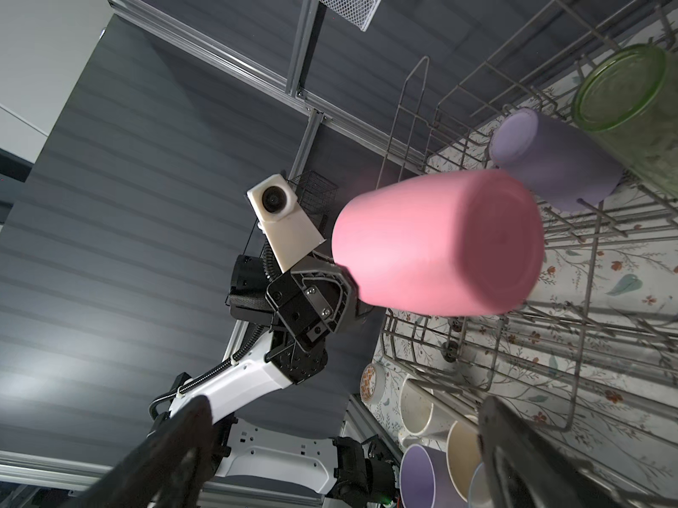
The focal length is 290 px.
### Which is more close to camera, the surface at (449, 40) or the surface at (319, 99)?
The surface at (449, 40).

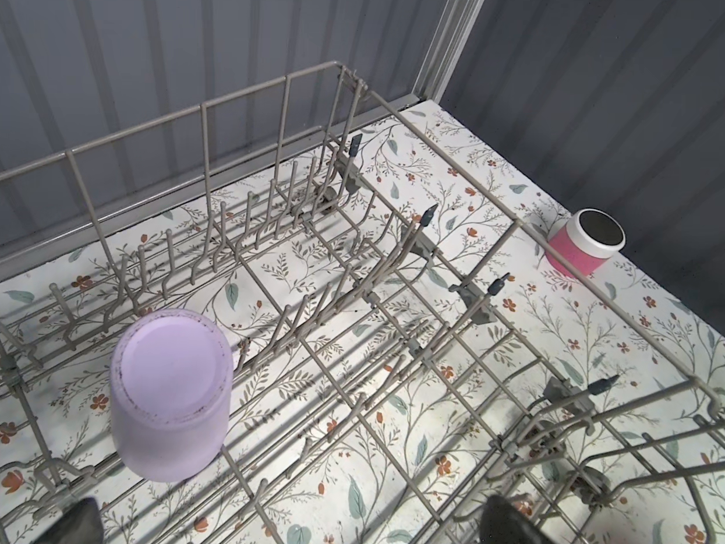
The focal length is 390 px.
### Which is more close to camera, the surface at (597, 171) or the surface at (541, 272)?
The surface at (541, 272).

